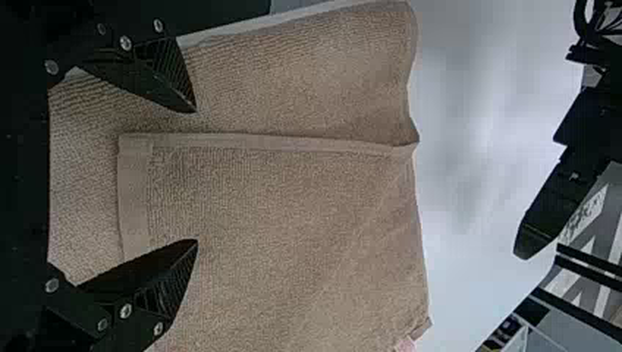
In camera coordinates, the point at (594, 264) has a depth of 1.629 metres.
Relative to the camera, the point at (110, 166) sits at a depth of 0.185 metres.
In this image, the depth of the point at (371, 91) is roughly 0.275 metres.
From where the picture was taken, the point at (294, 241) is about 0.273 metres away.
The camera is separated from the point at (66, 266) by 0.186 metres.
